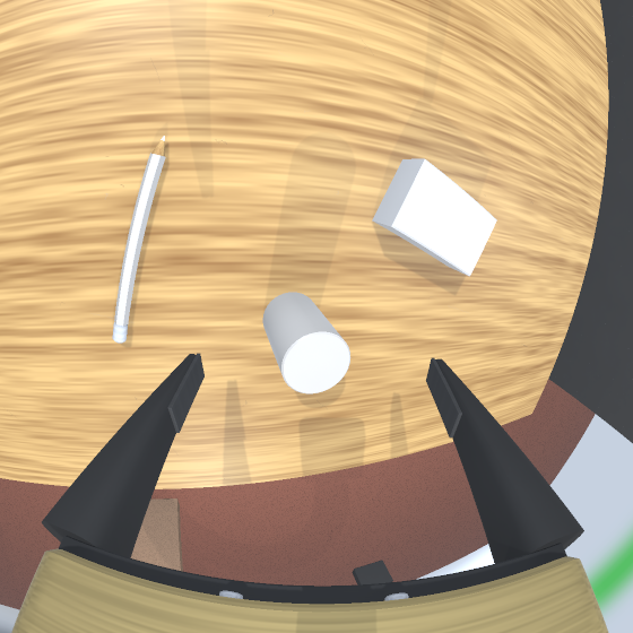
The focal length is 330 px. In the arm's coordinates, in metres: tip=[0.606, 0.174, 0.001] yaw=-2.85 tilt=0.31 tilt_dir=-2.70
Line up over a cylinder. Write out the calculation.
Cylinder: pixel (305, 344)
Where the gripper would land: (310, 359)
Error right in the picture ≈ -0.002 m
Error up in the picture ≈ 0.009 m
Picture right, in the arm's axes = (cos(yaw), sin(yaw)) = (cos(-2.85), sin(-2.85)) = (-0.958, -0.287)
Picture up, in the arm's axes = (-sin(yaw), cos(yaw)) = (0.287, -0.958)
Move = error right × picture right + error up × picture up = -0.002 × (-0.958, -0.287) + 0.009 × (0.287, -0.958) = (0.004, -0.008) m
Target = tip + move = (0.606, 0.174) + (0.004, -0.008) = (0.610, 0.166) m
Length of the move = √(0.004² + (-0.008)²) = 0.009 m
Lined up before moving (within 0.02 m)? 0.009 < 0.02, so yes
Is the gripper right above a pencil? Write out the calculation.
Pencil: pixel (137, 240)
Where the gripper would land: (310, 359)
Error right in the picture ≈ -0.082 m
Error up in the picture ≈ 0.055 m
Picture right, in the arm's axes = (cos(yaw), sin(yaw)) = (cos(-2.85), sin(-2.85)) = (-0.958, -0.287)
Picture up, in the arm's axes = (-sin(yaw), cos(yaw)) = (0.287, -0.958)
Move = error right × picture right + error up × picture up = -0.082 × (-0.958, -0.287) + 0.055 × (0.287, -0.958) = (0.094, -0.029) m
Target = tip + move = (0.606, 0.174) + (0.094, -0.029) = (0.700, 0.145) m
Length of the move = √(0.094² + (-0.029)²) = 0.098 m
Lined up (within 0.02 m)? 0.098 ≥ 0.02, so no
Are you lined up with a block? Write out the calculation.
Block: pixel (435, 215)
Where the gripper would land: (310, 359)
Error right in the picture ≈ 0.085 m
Error up in the picture ≈ 0.065 m
Picture right, in the arm's axes = (cos(yaw), sin(yaw)) = (cos(-2.85), sin(-2.85)) = (-0.958, -0.287)
Picture up, in the arm's axes = (-sin(yaw), cos(yaw)) = (0.287, -0.958)
Move = error right × picture right + error up × picture up = 0.085 × (-0.958, -0.287) + 0.065 × (0.287, -0.958) = (-0.063, -0.087) m
Target = tip + move = (0.606, 0.174) + (-0.063, -0.087) = (0.543, 0.087) m
Length of the move = √((-0.063)² + (-0.087)²) = 0.107 m
Lined up (within 0.02 m)? 0.107 ≥ 0.02, so no
